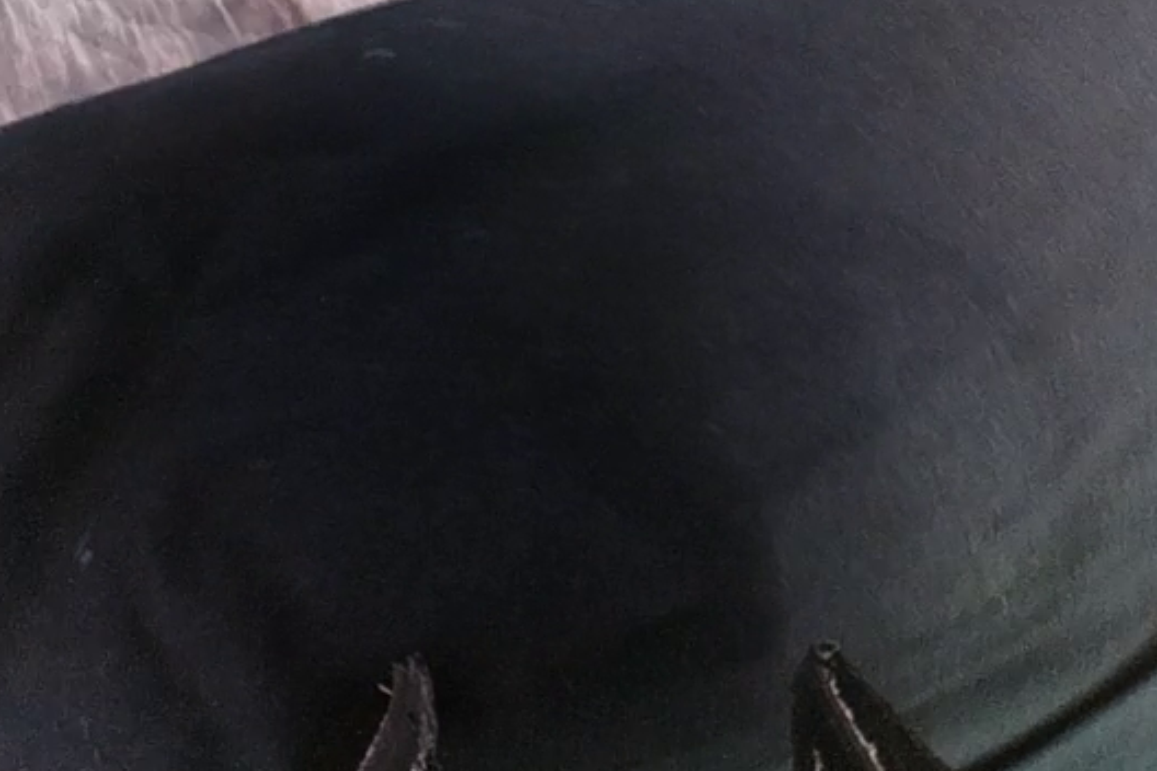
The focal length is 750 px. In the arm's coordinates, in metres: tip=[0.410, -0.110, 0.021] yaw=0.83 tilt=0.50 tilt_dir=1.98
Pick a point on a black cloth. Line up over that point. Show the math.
Black cloth: at (605, 331)
Spot straight below the gripper: (610, 675)
Gap right in the picture ≈ 0.001 m
Gap up in the picture ≈ 0.050 m
Picture right, in the arm's axes = (cos(yaw), sin(yaw)) = (cos(0.83), sin(0.83)) = (0.675, 0.738)
Picture up, in the arm's axes = (-sin(yaw), cos(yaw)) = (-0.738, 0.675)
Move = gap right × picture right + gap up × picture up = 0.001 × (0.675, 0.738) + 0.050 × (-0.738, 0.675) = (-0.036, 0.034) m
Goal = tip + move = (0.410, -0.110) + (-0.036, 0.034) = (0.374, -0.076) m
Length of the move = √((-0.036)² + 0.034²) = 0.050 m
Lined up already (within 0.02 m)? 0.050 ≥ 0.02, so no
